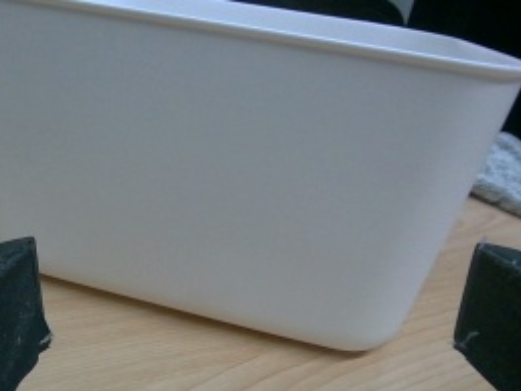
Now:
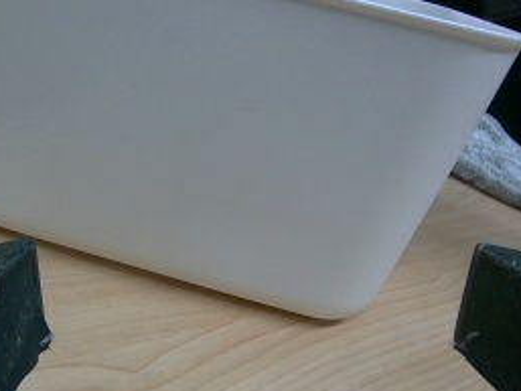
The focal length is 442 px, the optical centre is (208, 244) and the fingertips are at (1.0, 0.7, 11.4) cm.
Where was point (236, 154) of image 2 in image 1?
[249, 192]
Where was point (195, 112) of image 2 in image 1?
[207, 152]
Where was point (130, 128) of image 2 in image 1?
[147, 171]
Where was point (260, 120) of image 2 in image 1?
[270, 158]
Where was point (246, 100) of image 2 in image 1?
[255, 139]
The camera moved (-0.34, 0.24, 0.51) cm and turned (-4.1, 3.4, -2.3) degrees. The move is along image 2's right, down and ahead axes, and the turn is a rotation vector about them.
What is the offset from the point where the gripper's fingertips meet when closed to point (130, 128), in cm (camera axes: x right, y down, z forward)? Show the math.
Same point in image 1: (147, 171)
Lens distortion: small
With the camera's turn undone = (147, 171) rotated by (4.1, -3.4, 2.3) degrees = (123, 134)
Disparity in x = 123 - 130 = -7 px, too small to triangulate
Depth ~ 19.2 cm
Right of the camera = (x - centre x) * depth / focal length = (130 - 208) * 19.2 / 442 = -3.4 cm
Down from the camera = (y - centre y) * depth / focal length = (128 - 244) * 19.2 / 442 = -5.0 cm
From the fingertips = (right, down, depth) - fingertips = (-3.4, -5.0, 19.2) - (1.0, 0.7, 11.4) = (-4.4, -5.7, 7.8) cm
Would the fingertips close on that exact spot? no
